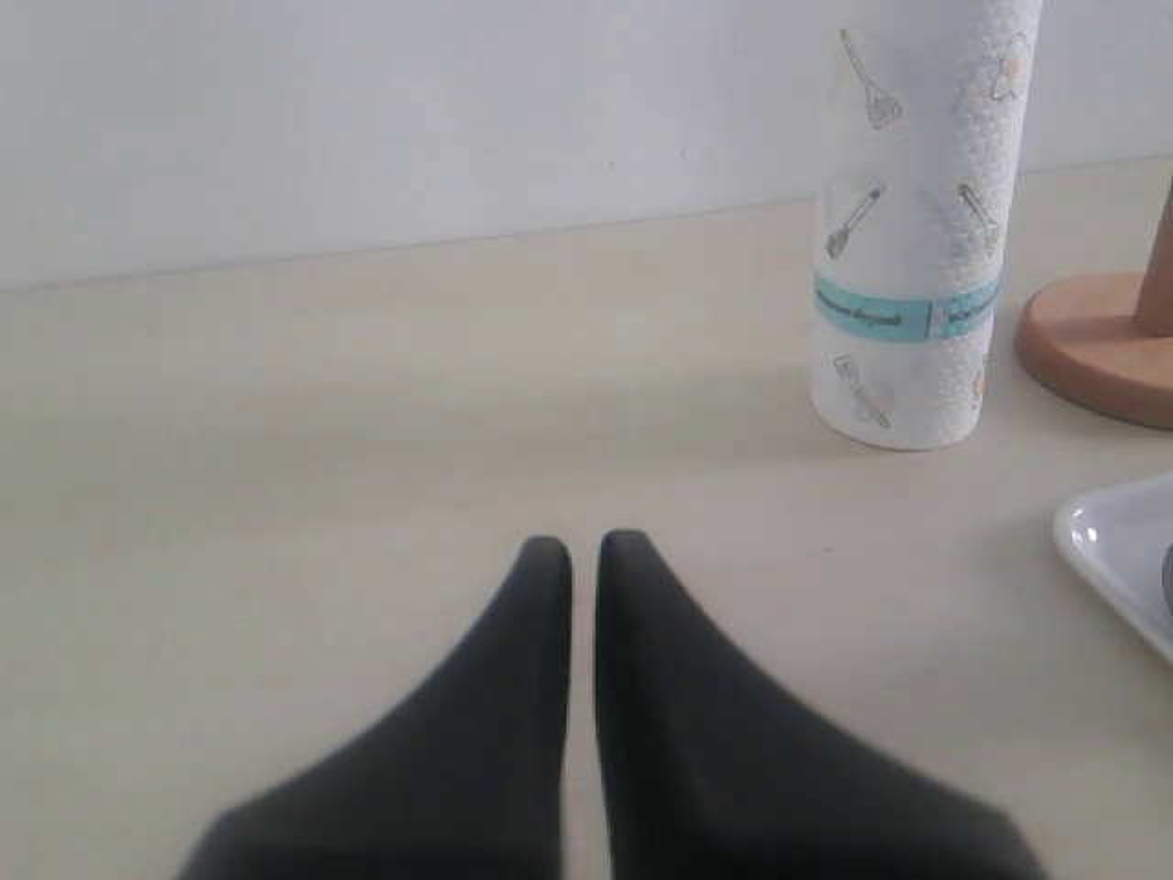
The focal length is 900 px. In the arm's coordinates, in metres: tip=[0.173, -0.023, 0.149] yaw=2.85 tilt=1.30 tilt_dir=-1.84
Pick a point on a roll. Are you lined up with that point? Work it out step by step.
Roll: at (926, 81)
Where the gripper would land if lowered vertically: below the image
Error right in the image ≈ 0.123 m
Error up in the image ≈ 0.261 m
Image right, in the arm's axes = (cos(yaw), sin(yaw)) = (cos(2.85), sin(2.85)) = (-0.958, 0.287)
Image up, in the arm's axes = (-sin(yaw), cos(yaw)) = (-0.287, -0.958)
Move = error right × image right + error up × image up = 0.123 × (-0.958, 0.287) + 0.261 × (-0.287, -0.958) = (-0.193, -0.215) m
Target = tip + move = (0.173, -0.023) + (-0.193, -0.215) = (-0.020, -0.238) m
Distance to move = √((-0.193)² + (-0.215)²) = 0.289 m
Lined up (within 0.02 m)? 0.289 ≥ 0.02, so no
